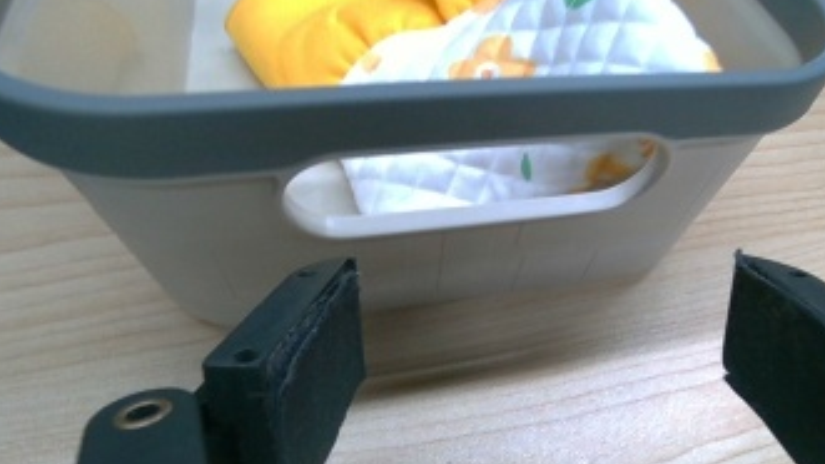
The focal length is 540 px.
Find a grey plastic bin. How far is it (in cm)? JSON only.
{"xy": [183, 155], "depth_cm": 9.2}
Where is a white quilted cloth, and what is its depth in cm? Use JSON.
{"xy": [589, 18], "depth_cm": 15.1}
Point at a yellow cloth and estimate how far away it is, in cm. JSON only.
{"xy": [317, 11], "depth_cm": 20.0}
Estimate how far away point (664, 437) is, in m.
0.16
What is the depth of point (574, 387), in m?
0.17
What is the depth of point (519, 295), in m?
0.18
